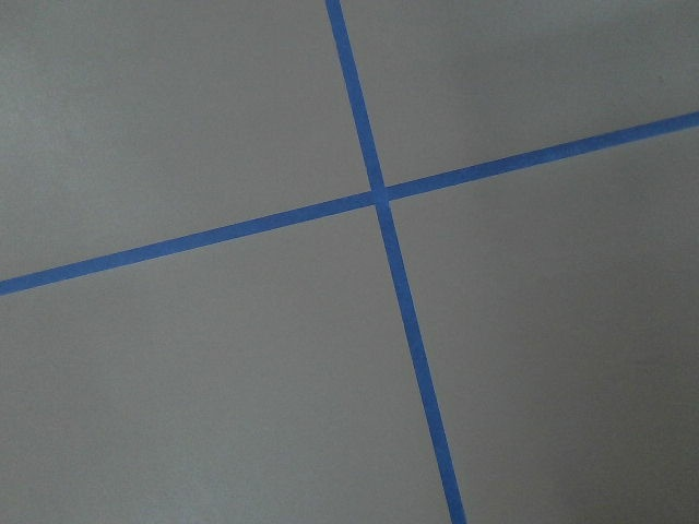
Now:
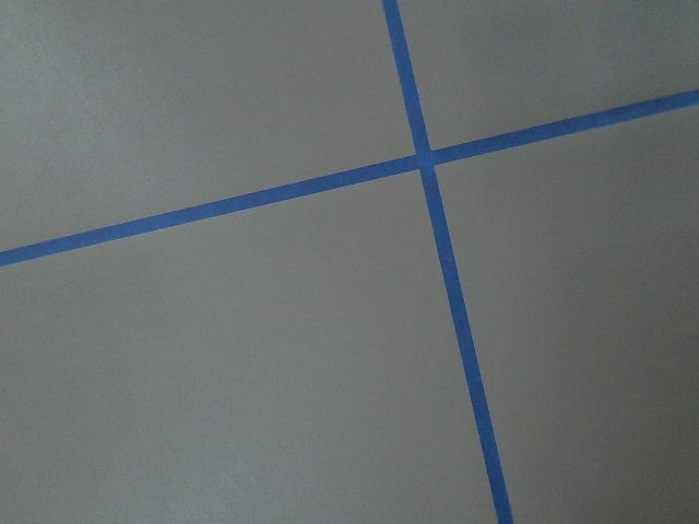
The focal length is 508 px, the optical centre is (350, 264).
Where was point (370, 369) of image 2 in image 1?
[331, 399]
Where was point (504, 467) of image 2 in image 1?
[462, 492]
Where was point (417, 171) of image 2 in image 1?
[373, 207]
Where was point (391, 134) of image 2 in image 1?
[348, 172]
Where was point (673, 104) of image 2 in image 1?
[614, 140]
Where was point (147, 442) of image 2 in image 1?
[114, 474]
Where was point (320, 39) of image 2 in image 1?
[278, 82]
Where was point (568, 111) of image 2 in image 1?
[515, 148]
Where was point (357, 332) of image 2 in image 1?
[318, 363]
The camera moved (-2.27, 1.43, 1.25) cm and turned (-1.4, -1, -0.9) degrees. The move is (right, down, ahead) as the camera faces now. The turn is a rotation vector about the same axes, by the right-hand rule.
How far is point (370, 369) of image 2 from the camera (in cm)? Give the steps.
In image 1: (331, 399)
Lens distortion: small
With the camera's turn undone = (331, 399) rotated by (1.4, 1, 0.9) degrees = (338, 385)
Parallax in x = 338 - 370 = -32 px
Pixels from centre = 338 - 350 = -12 px
Depth = (focal length * move right - pixels from centre * move ahead) / parallax = (508 * (-2.27) - (-12) * 1.25) / (-32) = (-1153.16 - (-15)) / (-32) = -1138.16 / (-32) = 35.6 cm
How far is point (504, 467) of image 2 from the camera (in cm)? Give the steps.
In image 1: (462, 492)
Lens distortion: small
With the camera's turn undone = (462, 492) rotated by (1.4, 1, 0.9) degrees = (467, 480)
Parallax in x = 467 - 504 = -37 px
Pixels from centre = 467 - 350 = 117 px
Depth = (focal length * move right - pixels from centre * move ahead) / parallax = (508 * (-2.27) - 117 * 1.25) / (-37) = (-1153.16 - 146.25) / (-37) = -1299.41 / (-37) = 35.1 cm
